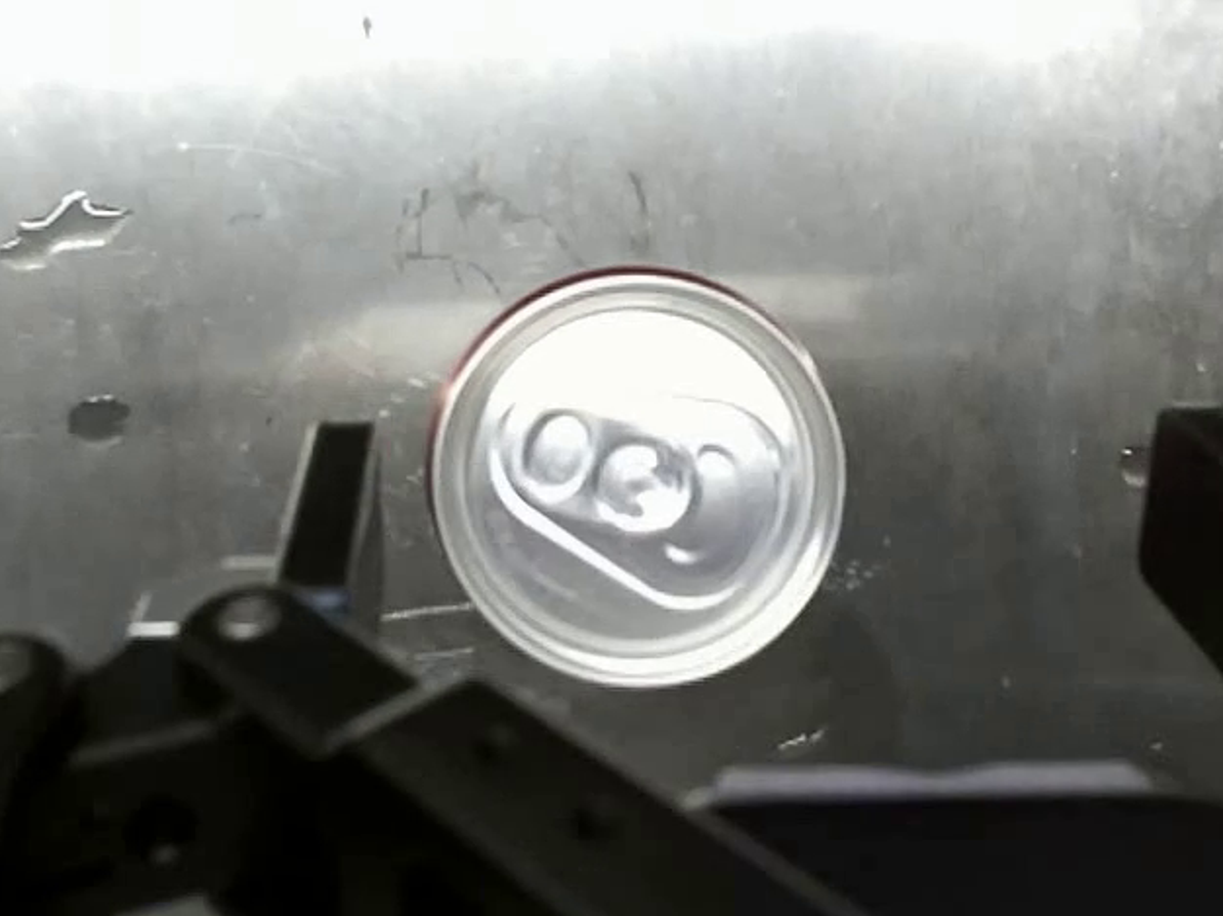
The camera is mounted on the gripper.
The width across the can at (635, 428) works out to 5.4 cm.
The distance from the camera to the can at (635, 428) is 18.6 cm.
